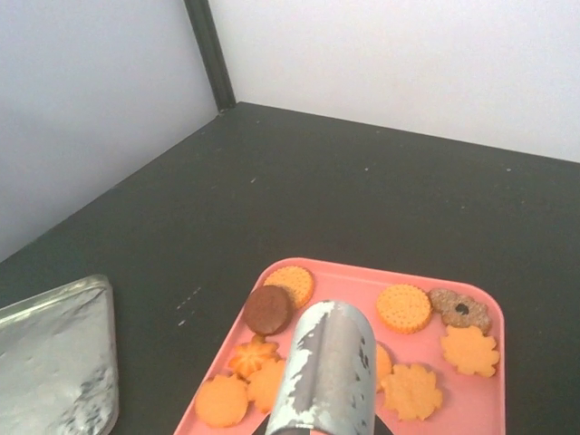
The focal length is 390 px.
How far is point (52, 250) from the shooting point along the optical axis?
0.506 metres

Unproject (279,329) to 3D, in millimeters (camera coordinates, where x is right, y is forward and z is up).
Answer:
(-8, 337, -96)

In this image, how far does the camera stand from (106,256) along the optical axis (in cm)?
47.7

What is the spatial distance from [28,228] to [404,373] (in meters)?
0.562

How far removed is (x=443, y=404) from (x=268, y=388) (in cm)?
12.8

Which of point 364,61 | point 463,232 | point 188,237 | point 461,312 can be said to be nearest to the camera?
point 461,312

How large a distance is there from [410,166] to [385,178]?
0.042 meters

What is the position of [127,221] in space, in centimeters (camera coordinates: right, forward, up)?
(-21.0, 52.2, -0.5)

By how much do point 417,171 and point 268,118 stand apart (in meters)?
0.297

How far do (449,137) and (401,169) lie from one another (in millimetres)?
123

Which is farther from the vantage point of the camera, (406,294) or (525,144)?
(525,144)

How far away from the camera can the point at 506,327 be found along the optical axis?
1.020 feet

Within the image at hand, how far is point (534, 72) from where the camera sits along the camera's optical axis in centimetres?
44.5

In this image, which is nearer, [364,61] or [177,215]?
[177,215]

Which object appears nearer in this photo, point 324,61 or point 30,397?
point 30,397

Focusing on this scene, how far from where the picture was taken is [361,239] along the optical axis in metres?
0.420

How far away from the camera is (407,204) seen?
449 mm

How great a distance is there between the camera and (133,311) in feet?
1.322

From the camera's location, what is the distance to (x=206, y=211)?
51.0 centimetres

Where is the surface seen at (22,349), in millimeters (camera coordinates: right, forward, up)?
(-254, 387, -126)

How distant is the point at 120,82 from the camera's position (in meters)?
0.633

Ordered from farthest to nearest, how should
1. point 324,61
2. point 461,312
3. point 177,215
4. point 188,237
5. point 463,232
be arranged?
point 324,61
point 177,215
point 188,237
point 463,232
point 461,312

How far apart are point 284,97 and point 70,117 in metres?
0.340
